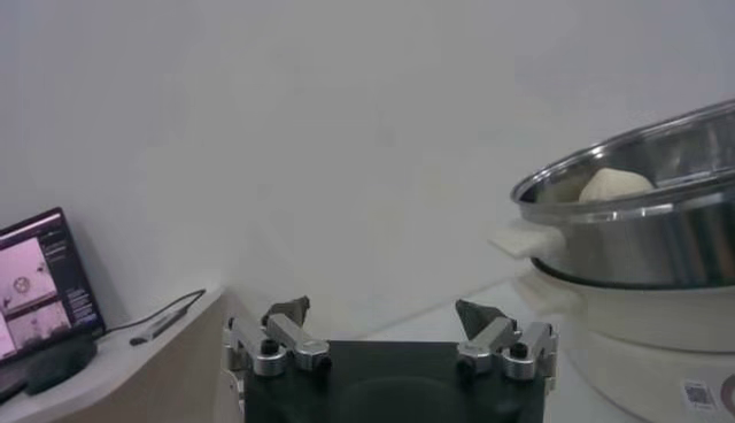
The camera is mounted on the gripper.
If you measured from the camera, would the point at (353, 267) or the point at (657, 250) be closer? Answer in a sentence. It looks like the point at (657, 250) is nearer.
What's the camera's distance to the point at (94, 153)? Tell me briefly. Around 714mm.
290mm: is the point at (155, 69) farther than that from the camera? Yes.
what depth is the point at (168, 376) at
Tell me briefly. 754mm.
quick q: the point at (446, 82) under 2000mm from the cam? Yes.
